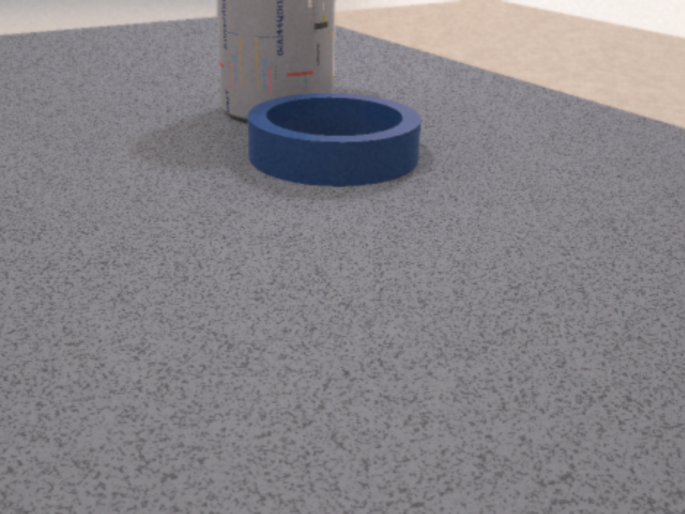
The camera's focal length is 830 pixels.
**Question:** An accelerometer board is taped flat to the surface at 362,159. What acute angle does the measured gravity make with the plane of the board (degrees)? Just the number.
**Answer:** 0

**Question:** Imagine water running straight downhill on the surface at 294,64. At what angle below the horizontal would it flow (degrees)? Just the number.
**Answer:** 90

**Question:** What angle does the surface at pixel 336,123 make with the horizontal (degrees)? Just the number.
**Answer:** 90

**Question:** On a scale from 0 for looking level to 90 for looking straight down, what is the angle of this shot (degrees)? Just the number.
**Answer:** 26

